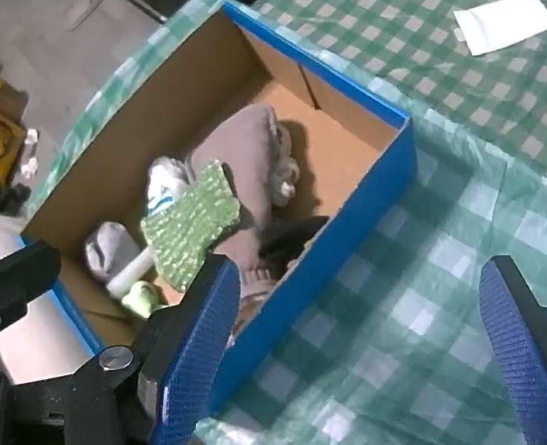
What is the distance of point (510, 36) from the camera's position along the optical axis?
78.1 centimetres

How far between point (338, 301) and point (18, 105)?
1.714m

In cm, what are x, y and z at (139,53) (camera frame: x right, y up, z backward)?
(-18.0, 20.9, -57.6)

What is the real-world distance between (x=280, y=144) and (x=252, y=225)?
0.332ft

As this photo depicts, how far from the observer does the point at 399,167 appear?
37.5 centimetres

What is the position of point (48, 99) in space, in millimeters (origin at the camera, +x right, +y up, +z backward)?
(-881, 427, -1653)

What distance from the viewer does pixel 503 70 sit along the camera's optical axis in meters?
0.769

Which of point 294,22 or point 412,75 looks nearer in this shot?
point 412,75

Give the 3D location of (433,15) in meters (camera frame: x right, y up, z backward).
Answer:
(0.317, 0.416, -0.863)

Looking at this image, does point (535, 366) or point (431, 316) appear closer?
point (535, 366)

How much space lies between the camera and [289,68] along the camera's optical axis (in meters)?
0.434

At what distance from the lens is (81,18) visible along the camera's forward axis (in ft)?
5.682

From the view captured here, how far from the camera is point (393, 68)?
2.788 ft

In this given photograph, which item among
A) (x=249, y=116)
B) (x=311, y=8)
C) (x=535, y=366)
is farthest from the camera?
(x=311, y=8)

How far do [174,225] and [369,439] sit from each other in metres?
0.251

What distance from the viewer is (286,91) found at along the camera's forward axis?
1.636ft

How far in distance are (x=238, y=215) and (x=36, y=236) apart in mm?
216

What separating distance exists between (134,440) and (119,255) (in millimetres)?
406

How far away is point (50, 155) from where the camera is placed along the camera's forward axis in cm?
156.3

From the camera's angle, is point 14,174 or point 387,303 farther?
point 14,174

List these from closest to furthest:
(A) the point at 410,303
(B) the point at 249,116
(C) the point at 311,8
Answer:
(A) the point at 410,303
(B) the point at 249,116
(C) the point at 311,8

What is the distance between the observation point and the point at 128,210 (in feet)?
1.674

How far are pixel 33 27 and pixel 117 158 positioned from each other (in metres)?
1.858
